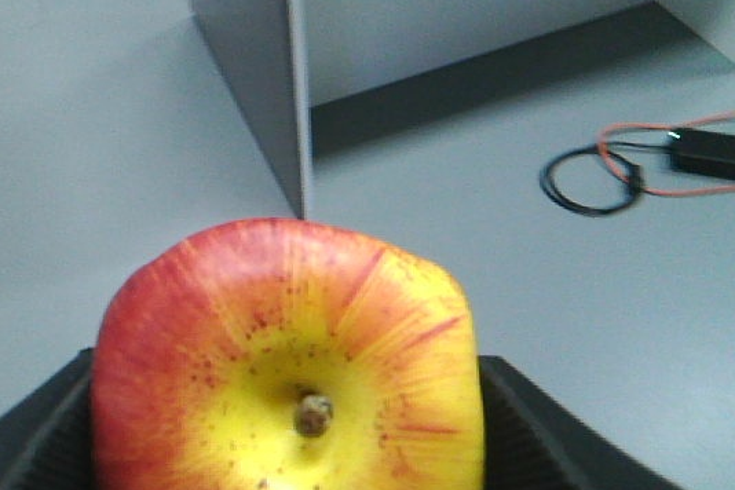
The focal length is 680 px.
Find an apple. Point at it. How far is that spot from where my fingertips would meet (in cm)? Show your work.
Where the fingertips would meet: pixel (295, 401), depth ≈ 12.0 cm
Apple: pixel (291, 405), depth ≈ 10.4 cm
Forward = object depth − fingertip depth = 10.4 − 12.0 = -1.6 cm
Right of the fingertips ≈ -0.1 cm
Down from the fingertips ≈ -0.3 cm
Distance = √(forward² + right² + down²) = √((-1.6)² + (-0.1)² + (-0.3)²) = 1.6 cm
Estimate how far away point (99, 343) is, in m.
0.11
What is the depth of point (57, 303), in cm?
130.6
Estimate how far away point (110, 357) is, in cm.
10.5
